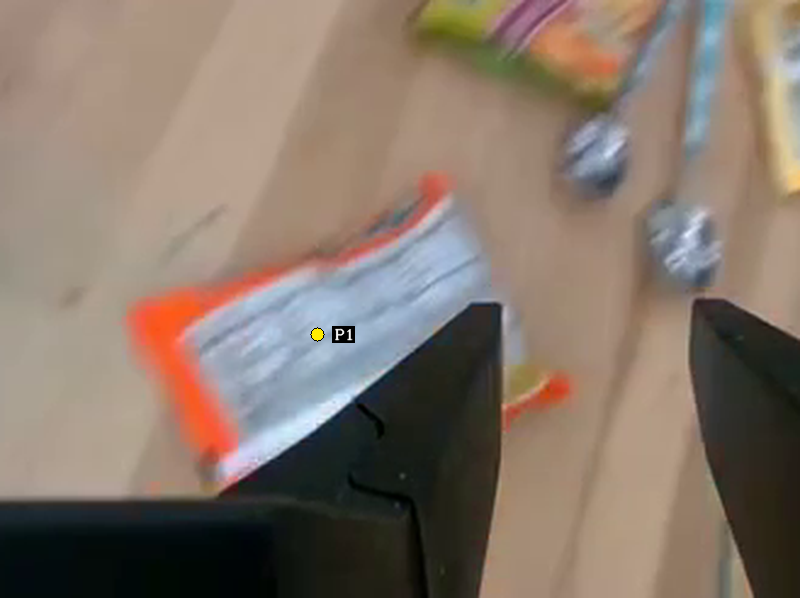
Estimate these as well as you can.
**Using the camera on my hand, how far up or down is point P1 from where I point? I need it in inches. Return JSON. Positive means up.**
{"up_in": -4}

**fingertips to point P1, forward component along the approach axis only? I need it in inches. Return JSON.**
{"result_in": 7}

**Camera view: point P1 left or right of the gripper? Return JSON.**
{"result": "left"}

